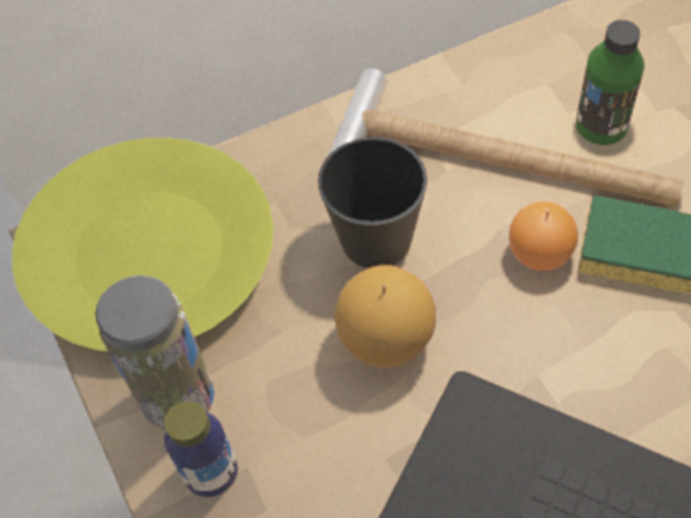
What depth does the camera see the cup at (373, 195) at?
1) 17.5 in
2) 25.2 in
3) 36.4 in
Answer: 3
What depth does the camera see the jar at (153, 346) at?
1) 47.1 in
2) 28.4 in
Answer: 2
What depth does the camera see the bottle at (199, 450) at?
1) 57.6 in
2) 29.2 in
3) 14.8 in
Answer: 2
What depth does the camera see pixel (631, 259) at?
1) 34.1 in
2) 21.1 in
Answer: 1
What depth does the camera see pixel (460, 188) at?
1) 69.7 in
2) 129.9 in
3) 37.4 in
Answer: 3
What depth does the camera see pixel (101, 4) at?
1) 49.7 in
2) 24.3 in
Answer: 1
